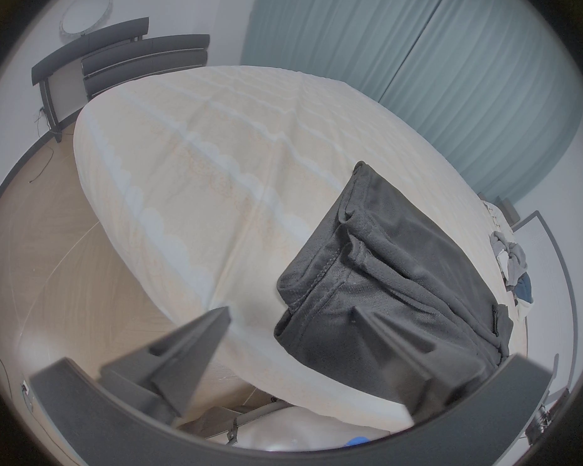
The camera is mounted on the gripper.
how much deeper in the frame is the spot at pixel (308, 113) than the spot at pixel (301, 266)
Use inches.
Roughly 5.6 inches farther from the camera.
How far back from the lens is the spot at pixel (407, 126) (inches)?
Somewhere near 29.3 inches.
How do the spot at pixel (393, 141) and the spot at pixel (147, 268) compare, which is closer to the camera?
The spot at pixel (147, 268), by the look of it.
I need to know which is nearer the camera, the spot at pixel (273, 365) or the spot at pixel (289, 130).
The closer one is the spot at pixel (273, 365).
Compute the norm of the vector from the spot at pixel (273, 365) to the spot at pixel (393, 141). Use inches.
I'd say 19.7 inches.
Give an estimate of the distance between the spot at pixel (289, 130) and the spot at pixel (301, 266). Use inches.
About 7.0 inches, straight-line.
